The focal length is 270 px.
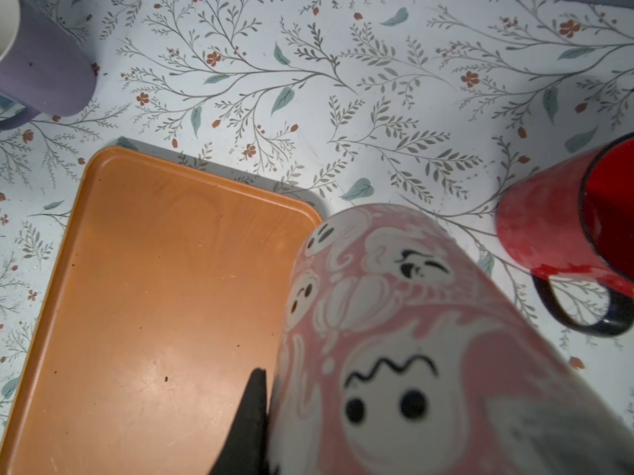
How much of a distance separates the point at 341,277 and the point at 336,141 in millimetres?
210

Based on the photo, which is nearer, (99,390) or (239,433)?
(239,433)

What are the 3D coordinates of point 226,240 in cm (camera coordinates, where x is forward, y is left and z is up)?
(26.1, 9.4, -0.2)

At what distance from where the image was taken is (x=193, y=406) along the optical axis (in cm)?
25.3

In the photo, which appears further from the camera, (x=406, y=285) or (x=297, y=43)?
(x=297, y=43)

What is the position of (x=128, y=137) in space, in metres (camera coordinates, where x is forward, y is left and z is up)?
(0.270, 0.211, 0.105)

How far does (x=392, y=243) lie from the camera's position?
3.75 inches

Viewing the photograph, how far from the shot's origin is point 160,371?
0.834 feet

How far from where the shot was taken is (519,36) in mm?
275

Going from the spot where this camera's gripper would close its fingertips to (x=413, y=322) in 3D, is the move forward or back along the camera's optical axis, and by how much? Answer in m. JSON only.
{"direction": "back", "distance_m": 0.030}

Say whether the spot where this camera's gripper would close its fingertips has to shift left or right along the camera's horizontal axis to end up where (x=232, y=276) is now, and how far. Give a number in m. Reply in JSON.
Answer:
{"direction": "left", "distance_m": 0.072}

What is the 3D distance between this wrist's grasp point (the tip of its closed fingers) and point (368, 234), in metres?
0.060

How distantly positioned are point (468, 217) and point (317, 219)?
0.139 metres

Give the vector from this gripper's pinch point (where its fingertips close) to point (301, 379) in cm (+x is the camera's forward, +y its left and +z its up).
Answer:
(-3.0, -1.1, 1.7)

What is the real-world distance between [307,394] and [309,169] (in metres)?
0.231

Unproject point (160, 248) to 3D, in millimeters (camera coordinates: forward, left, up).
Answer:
(260, 165, -11)

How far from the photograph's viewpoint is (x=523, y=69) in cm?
27.3

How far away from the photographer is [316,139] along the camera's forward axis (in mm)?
270

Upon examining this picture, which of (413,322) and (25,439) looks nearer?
(413,322)

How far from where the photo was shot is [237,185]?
10.14 inches

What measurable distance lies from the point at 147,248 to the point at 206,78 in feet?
0.603

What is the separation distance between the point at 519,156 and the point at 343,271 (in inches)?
10.38

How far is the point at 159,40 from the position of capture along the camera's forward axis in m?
0.275

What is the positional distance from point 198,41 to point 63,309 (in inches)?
12.39

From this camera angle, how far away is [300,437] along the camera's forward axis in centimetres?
5.4
